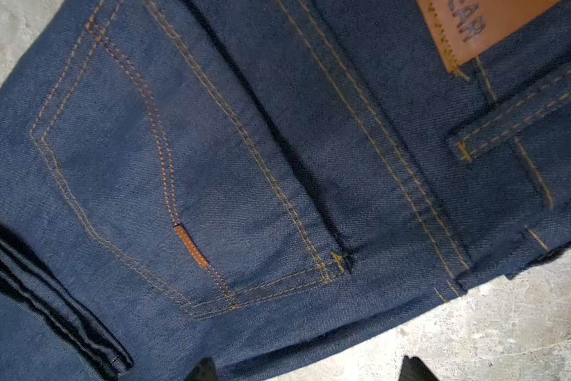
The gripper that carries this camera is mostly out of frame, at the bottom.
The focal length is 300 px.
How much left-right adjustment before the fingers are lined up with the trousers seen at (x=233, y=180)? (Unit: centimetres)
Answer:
3.6 centimetres left
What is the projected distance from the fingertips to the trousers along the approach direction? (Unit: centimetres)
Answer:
approx. 8.3 centimetres
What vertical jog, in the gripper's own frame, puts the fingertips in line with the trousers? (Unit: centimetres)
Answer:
3.0 centimetres up
